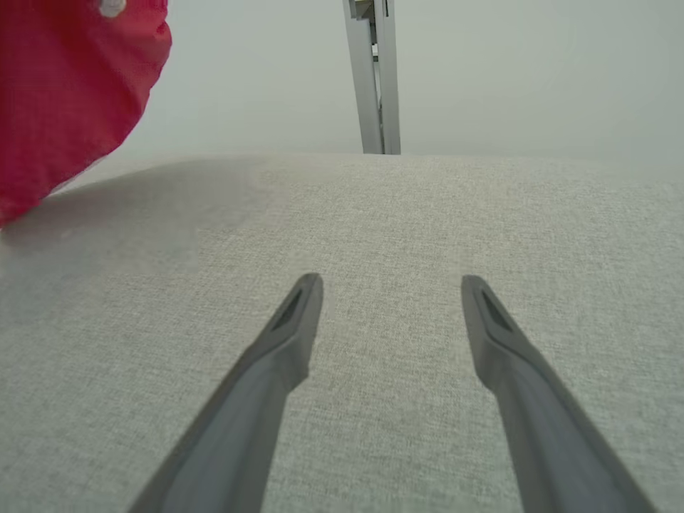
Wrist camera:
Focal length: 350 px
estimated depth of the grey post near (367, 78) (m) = 0.60
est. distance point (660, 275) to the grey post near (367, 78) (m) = 0.55
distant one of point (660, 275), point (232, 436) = point (660, 275)
